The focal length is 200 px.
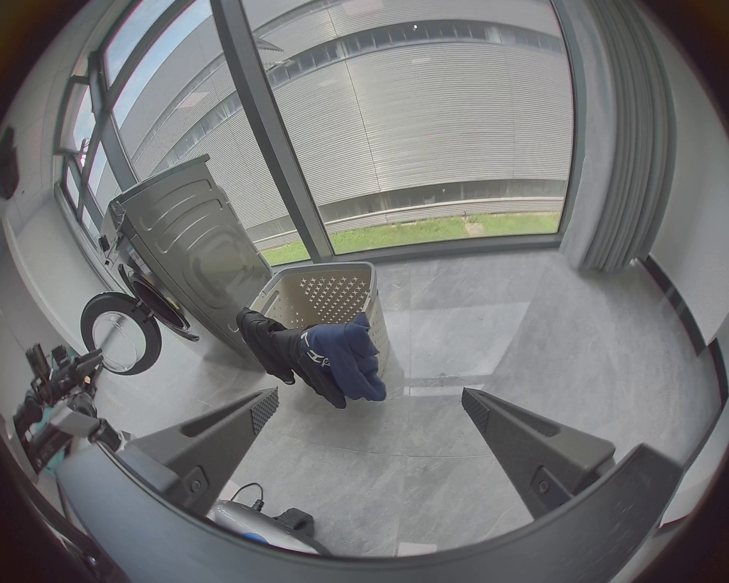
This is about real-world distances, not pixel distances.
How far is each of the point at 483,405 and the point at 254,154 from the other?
3.969ft

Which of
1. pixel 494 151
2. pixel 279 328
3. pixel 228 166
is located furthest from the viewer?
pixel 228 166

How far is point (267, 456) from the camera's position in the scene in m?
0.518

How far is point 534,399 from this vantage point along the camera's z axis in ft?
1.465

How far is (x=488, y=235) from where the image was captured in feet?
3.359

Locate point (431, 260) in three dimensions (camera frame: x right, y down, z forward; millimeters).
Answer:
(376, -171, 1072)

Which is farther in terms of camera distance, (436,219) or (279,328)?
(436,219)

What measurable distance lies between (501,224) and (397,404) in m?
1.082

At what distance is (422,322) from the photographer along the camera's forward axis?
0.792 metres

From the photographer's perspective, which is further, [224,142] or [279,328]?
[224,142]

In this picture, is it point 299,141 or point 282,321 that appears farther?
point 299,141

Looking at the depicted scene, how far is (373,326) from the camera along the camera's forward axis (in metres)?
0.480

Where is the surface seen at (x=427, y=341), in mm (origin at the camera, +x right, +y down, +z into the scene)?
(240, 196, 722)

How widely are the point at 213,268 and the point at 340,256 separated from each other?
0.767 meters

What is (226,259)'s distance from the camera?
63.8cm

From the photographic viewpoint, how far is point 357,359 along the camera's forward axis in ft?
1.364

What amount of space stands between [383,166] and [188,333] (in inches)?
45.99

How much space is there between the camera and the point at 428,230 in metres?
1.069

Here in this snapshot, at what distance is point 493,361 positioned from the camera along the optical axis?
0.585m

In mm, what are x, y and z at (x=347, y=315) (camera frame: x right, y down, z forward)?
(-71, 101, 770)

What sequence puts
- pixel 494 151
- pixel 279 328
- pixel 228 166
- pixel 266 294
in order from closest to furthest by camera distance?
pixel 279 328
pixel 266 294
pixel 494 151
pixel 228 166

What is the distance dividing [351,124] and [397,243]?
68.1cm

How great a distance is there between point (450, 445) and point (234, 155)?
5.079 feet
